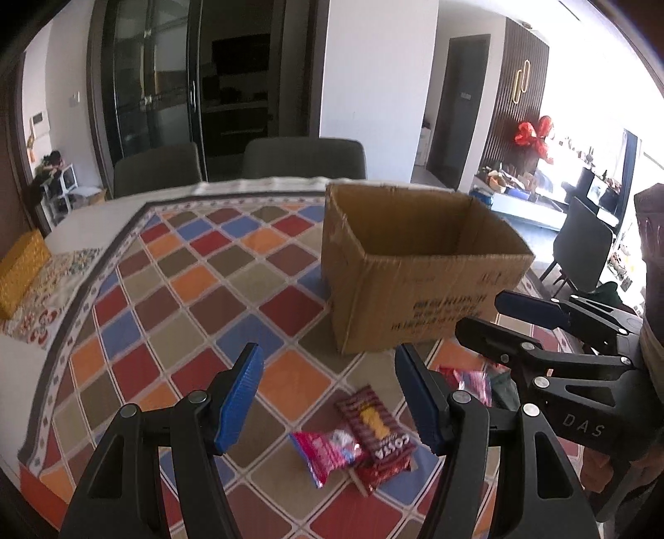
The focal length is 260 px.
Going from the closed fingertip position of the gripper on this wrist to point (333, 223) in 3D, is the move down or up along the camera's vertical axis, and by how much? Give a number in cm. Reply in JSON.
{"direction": "up", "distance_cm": 9.6}

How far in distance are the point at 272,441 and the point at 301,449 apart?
4.7cm

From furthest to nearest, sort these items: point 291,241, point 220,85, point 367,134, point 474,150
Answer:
point 220,85 > point 474,150 > point 367,134 > point 291,241

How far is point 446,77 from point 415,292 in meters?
3.635

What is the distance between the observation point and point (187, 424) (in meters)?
0.060

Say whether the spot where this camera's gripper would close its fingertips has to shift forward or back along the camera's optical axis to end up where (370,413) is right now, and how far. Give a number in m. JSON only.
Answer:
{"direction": "forward", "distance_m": 0.098}

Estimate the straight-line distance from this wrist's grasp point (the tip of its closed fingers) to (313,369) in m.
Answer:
0.162

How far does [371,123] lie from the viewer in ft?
3.937

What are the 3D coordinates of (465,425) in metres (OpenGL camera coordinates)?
(0.041, -0.043, -0.060)

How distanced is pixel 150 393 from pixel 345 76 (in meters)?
1.446

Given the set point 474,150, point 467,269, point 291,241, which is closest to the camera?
point 467,269

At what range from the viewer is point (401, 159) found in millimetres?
1371

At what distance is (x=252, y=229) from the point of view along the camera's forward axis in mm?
473

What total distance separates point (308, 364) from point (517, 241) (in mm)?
300

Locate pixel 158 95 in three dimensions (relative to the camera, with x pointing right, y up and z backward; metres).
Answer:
(-1.040, 1.137, -0.969)

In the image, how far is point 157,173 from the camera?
2.173 feet

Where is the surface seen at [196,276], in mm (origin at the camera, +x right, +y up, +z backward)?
(-213, 9, -370)

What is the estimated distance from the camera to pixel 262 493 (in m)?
0.172

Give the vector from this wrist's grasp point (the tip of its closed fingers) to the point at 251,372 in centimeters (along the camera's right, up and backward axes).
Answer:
(-3.2, -0.3, 3.2)

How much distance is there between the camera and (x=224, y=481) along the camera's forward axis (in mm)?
174

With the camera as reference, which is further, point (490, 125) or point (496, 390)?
point (490, 125)

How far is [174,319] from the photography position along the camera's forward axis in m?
0.307

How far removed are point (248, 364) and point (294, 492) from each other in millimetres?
180

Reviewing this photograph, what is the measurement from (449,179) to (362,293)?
3264 mm

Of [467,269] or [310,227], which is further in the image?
[310,227]

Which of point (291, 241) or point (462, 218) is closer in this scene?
point (462, 218)

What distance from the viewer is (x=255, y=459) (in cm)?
19.7
